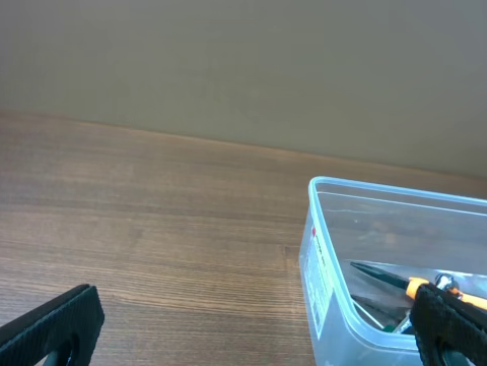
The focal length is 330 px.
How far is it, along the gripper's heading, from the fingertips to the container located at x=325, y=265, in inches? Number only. 4.9
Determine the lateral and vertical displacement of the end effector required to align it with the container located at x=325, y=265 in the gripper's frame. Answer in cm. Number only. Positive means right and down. (4.9, 9.1)
